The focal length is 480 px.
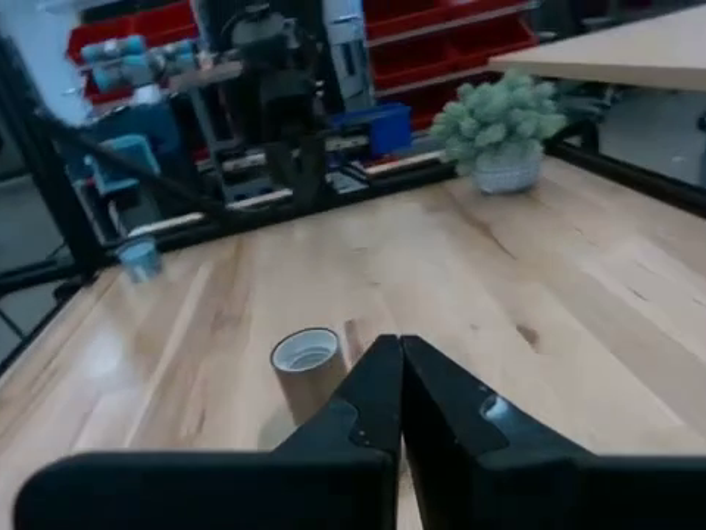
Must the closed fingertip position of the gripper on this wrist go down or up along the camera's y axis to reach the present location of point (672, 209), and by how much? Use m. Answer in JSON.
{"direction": "up", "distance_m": 0.074}

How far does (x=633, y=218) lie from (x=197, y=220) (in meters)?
0.588

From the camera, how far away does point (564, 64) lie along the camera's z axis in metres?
0.711

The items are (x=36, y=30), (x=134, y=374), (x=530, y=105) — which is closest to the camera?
(x=134, y=374)

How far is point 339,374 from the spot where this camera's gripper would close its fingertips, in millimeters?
165

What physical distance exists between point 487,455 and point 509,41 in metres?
2.976

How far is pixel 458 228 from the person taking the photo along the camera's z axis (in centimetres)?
55.0

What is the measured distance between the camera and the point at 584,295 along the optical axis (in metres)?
0.385

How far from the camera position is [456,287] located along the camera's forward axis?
0.438 metres

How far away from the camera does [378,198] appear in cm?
70.3

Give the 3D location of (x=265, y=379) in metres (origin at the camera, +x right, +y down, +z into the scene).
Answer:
(-0.070, 0.091, 0.382)

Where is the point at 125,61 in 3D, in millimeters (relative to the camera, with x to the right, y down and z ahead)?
(-1103, -988, 2313)

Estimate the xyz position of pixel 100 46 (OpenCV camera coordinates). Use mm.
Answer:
(-1217, -1052, 2295)

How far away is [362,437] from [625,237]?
468 mm

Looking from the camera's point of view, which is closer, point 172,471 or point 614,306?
point 172,471

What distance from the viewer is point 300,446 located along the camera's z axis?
57mm

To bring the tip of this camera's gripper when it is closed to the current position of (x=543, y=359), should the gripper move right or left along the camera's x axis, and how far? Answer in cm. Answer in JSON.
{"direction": "right", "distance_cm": 12.1}

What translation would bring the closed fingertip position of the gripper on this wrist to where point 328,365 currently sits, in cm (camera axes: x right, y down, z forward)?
(-2.4, 3.6, 15.2)

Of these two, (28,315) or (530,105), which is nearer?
(530,105)

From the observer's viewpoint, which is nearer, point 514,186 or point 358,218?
point 514,186

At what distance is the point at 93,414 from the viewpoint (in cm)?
39.1

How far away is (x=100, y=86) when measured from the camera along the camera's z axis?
7.796 ft

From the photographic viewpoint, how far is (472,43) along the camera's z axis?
2.613 m

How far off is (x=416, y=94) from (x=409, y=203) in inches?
86.73

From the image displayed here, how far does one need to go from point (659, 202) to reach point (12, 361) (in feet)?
2.314

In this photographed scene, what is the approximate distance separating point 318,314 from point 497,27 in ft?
8.691

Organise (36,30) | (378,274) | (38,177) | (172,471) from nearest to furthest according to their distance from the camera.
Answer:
(172,471), (378,274), (38,177), (36,30)
